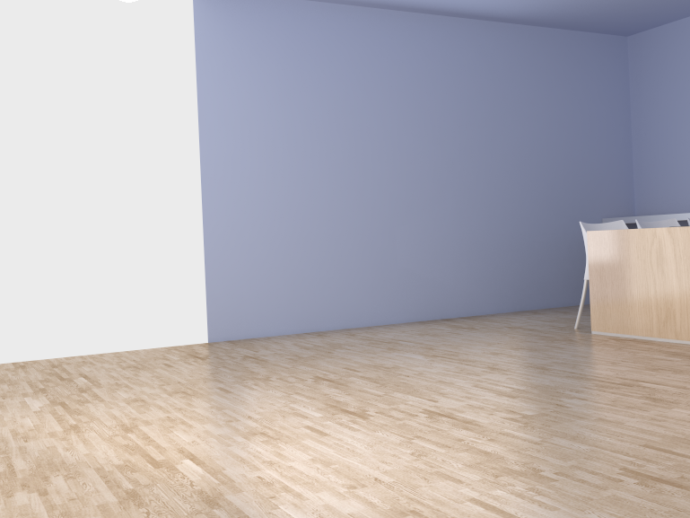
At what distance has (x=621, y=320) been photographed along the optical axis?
17.4 ft

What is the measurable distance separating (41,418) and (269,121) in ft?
11.1

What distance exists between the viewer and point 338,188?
6.57m

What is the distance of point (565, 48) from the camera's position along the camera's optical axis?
7710mm

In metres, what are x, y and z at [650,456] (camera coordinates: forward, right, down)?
(2.49, 0.96, 0.62)

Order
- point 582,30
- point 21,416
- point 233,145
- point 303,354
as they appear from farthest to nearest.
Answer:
point 582,30
point 233,145
point 303,354
point 21,416

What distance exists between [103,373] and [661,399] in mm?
3119

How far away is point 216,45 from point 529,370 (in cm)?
352

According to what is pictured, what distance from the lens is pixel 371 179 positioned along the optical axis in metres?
6.71

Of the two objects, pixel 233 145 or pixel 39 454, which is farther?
pixel 233 145

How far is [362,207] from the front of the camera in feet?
21.9

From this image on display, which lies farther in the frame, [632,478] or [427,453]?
[427,453]

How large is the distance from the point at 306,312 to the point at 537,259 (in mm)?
2438

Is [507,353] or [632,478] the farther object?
[507,353]

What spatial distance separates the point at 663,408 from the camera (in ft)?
10.3

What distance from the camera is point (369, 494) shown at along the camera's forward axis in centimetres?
226

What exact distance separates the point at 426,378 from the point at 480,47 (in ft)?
13.6

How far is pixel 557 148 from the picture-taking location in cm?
766

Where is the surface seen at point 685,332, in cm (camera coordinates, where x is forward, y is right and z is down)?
(486, 208, 45)

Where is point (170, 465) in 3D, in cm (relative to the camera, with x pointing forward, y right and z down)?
(265, -58, 68)

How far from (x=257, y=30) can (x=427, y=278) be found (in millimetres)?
2536

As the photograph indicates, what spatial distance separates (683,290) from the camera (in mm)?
4855

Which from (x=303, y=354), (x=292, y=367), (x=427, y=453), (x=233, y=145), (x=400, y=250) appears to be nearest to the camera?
(x=427, y=453)
